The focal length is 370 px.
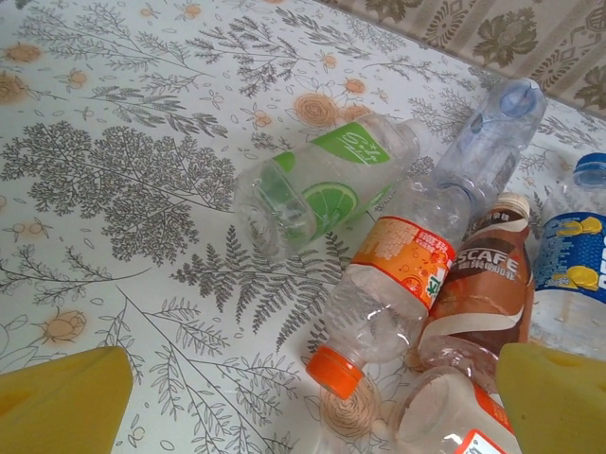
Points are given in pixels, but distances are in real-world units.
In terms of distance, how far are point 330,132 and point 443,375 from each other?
0.541ft

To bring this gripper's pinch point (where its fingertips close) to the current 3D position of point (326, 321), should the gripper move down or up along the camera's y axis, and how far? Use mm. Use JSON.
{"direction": "down", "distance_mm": 24}

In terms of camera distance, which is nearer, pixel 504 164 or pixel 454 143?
pixel 504 164

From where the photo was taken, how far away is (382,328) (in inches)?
8.31

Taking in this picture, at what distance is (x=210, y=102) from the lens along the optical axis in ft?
1.005

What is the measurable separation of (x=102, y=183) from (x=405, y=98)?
0.929 ft

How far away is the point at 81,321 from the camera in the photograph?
0.702 ft

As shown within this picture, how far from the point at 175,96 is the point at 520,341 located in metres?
0.301

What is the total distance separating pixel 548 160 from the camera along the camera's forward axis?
37.9 cm

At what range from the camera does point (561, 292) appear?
24.5 centimetres

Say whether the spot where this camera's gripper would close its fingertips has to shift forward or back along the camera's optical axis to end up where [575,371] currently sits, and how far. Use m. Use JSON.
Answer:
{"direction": "back", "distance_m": 0.020}

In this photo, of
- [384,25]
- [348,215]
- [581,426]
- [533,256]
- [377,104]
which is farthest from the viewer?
[384,25]

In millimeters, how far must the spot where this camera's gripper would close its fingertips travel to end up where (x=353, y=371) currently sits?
126

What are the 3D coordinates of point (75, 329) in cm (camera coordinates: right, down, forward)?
(-13.4, 5.9, 21.1)

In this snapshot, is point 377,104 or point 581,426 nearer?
point 581,426

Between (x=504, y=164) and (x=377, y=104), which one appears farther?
(x=377, y=104)

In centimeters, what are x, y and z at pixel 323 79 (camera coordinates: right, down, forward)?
(1.6, -14.1, 35.0)

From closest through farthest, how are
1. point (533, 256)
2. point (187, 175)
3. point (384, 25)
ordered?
point (187, 175)
point (533, 256)
point (384, 25)

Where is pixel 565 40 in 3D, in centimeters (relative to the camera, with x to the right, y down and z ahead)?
(28.9, -20.9, 40.7)

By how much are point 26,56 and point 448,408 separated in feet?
1.243

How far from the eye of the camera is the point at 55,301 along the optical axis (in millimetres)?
215

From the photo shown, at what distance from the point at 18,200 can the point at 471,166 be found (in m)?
0.314

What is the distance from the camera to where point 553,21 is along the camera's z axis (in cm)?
39.5

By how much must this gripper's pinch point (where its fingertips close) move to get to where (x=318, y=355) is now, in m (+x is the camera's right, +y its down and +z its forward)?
(0.005, 0.040, 0.120)

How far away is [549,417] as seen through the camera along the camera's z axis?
0.075 m

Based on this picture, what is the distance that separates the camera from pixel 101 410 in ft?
0.269

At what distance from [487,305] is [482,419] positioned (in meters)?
0.063
